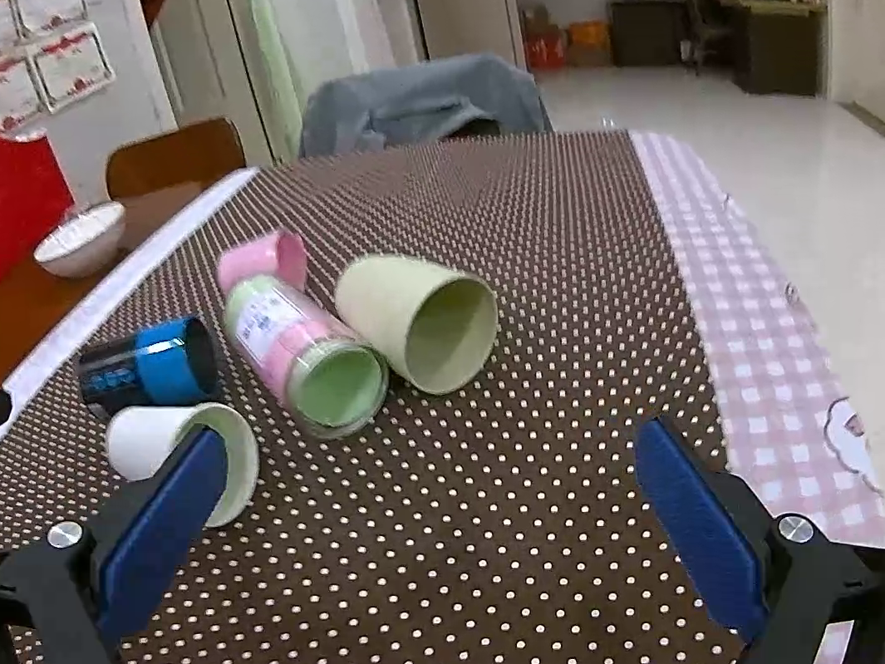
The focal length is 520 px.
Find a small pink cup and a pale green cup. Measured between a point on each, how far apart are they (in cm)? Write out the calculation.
Small pink cup: at (277, 253), depth ≈ 43.9 cm
Pale green cup: at (397, 320), depth ≈ 29.9 cm
Difference in the image plane ≈ 12.4 cm
Depth difference = 43.9 - 29.9 = 14.0 cm
Distance = √(difference in the image plane² + depth difference²) = √(12.4² + 14.0²) = 18.7 cm
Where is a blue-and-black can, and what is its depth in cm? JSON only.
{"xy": [162, 365], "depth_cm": 32.7}
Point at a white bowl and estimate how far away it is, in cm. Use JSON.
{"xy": [84, 245], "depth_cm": 59.8}
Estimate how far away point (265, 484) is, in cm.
28.8
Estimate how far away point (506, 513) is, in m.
0.246
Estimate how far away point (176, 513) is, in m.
0.083
